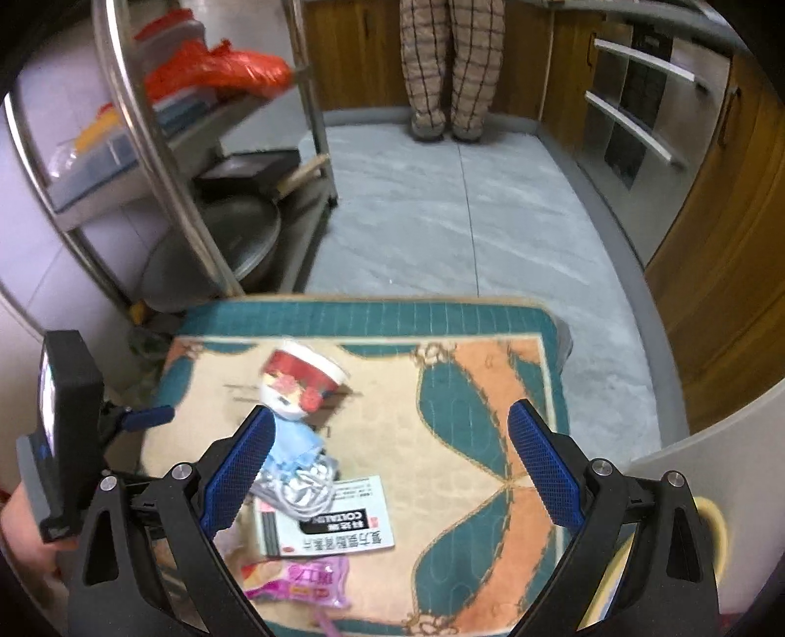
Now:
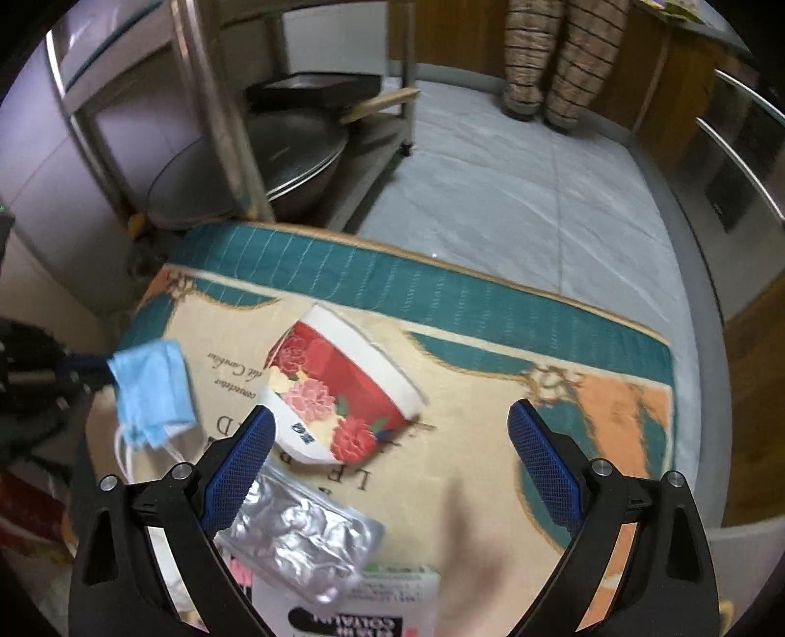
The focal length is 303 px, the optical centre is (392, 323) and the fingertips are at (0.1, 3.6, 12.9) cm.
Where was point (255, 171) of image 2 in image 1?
[225, 265]
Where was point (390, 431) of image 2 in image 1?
[338, 401]
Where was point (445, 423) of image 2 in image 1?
[369, 390]
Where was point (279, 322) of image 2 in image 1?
[262, 356]
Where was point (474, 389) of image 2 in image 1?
[382, 367]
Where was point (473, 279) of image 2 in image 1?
[372, 303]
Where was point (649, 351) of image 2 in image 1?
[516, 316]
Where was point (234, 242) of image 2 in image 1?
[223, 314]
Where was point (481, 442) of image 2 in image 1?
[393, 397]
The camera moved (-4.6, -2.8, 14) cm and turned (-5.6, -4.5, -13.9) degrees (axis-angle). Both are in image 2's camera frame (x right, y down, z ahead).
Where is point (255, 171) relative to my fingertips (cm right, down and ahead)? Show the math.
Same point in image 1: (225, 265)
Lens distortion: too large to triangulate
Depth by eye ~ 22.3 cm
Right of the camera ~ -12.1 cm
Down from the camera ~ -13.5 cm
Offset = (right, down, depth) - fingertips = (-12.1, -13.5, 22.3) - (0.1, 3.6, 12.9) = (-12.2, -17.1, 9.4) cm
Would closing now pinch that exact spot? no
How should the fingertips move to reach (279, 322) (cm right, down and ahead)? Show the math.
Same point in image 1: (262, 356)
Lens distortion: small
Without the rotation = (262, 356) rotated by (5.6, 4.5, 13.9) degrees = (289, 298)
Parallax in y = 298 - 322 = -24 px
Pixels from centre = 298 - 323 = -25 px
Depth = (focal length * move down - pixels from centre * move ahead) / parallax = (303 * (-2.8) - (-25) * 14) / (-24) = (-848.4 - (-350)) / (-24) = -498.4 / (-24) = 20.8 cm
Right of the camera ~ -8.1 cm
Down from the camera ~ -0.1 cm
Offset = (right, down, depth) - fingertips = (-8.1, -0.1, 20.8) - (0.1, 3.6, 12.9) = (-8.2, -3.7, 7.9) cm
Would closing now pinch that exact spot? no
